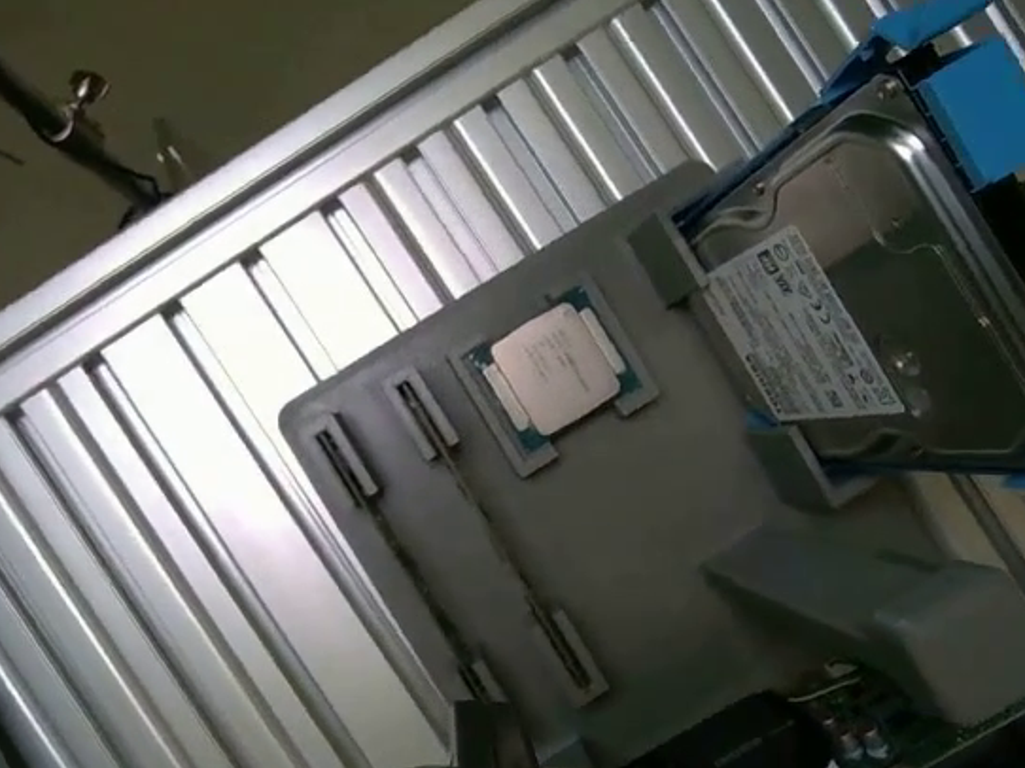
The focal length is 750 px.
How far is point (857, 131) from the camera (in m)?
0.168
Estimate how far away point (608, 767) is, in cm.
30.0
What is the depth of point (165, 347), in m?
0.313
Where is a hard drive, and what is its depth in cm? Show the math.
Position in the image: (865, 303)
Edges: (776, 156), (960, 467)
Span in the image = sqrt((960 - 776)**2 + (467 - 156)**2) = 361 px
Actual span ~ 9.9 cm
Depth = focal length * actual span / span in the image = 750 * 9.9 / 361 = 20.6 cm
